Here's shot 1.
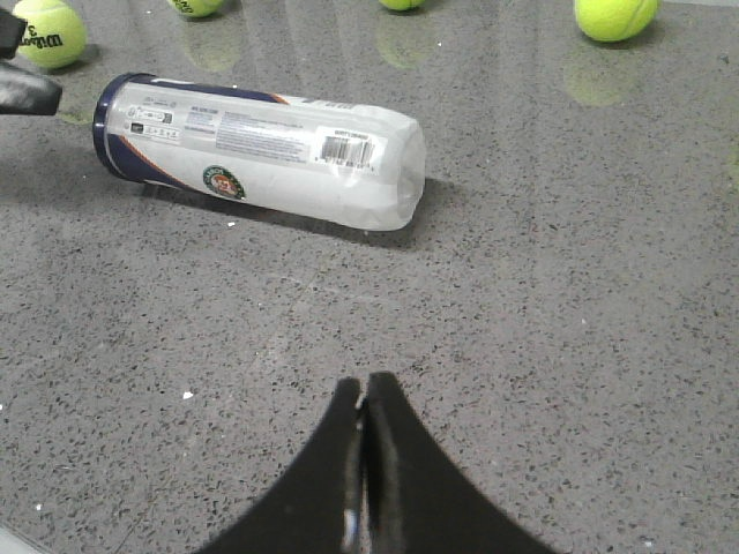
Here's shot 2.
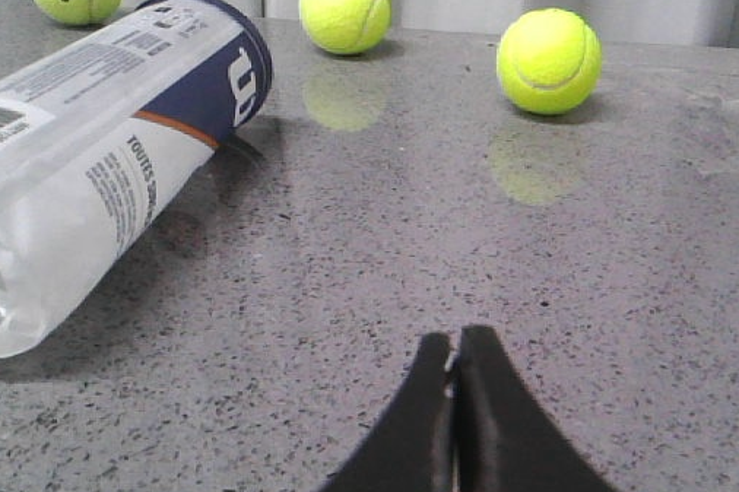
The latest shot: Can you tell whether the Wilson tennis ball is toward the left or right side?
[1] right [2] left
1
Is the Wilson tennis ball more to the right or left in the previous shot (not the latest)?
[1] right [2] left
1
